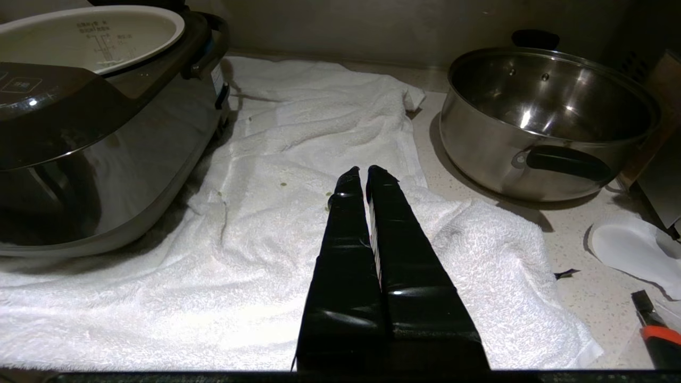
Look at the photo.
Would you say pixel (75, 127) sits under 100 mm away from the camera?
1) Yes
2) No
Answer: 2
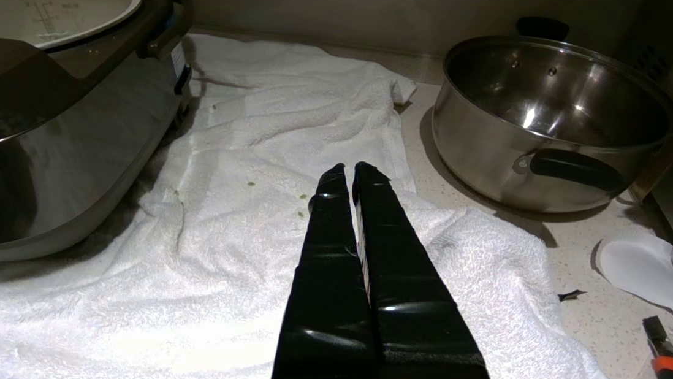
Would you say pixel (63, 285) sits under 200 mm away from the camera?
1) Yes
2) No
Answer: 2
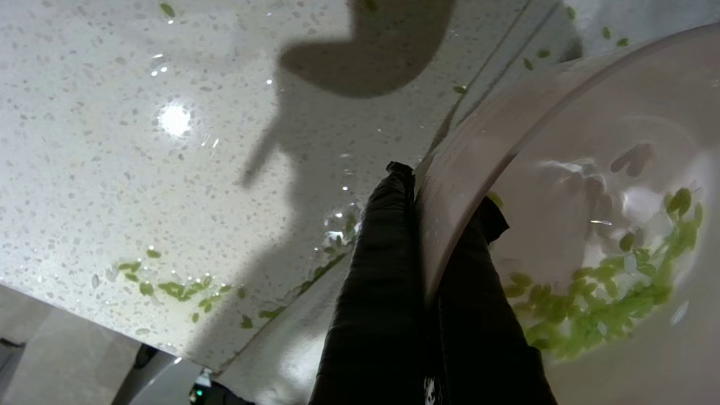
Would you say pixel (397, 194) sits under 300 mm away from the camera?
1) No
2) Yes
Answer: 2
